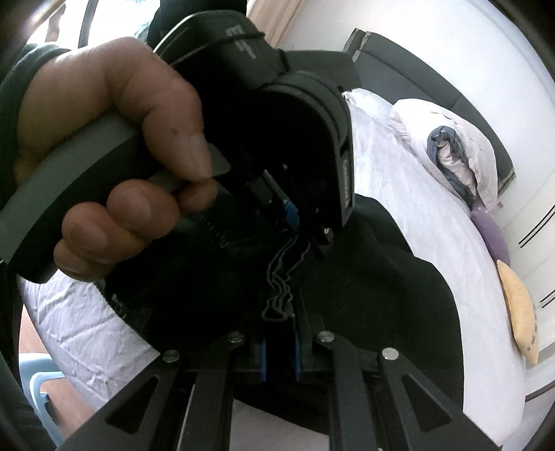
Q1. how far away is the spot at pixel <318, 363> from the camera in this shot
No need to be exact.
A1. 7 cm

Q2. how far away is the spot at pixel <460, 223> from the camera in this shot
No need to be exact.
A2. 53 cm

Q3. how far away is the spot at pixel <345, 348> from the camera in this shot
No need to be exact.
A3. 7 cm

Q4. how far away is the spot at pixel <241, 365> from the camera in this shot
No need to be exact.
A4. 6 cm

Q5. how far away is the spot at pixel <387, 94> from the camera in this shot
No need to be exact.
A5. 129 cm

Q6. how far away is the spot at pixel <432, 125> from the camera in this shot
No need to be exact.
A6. 63 cm

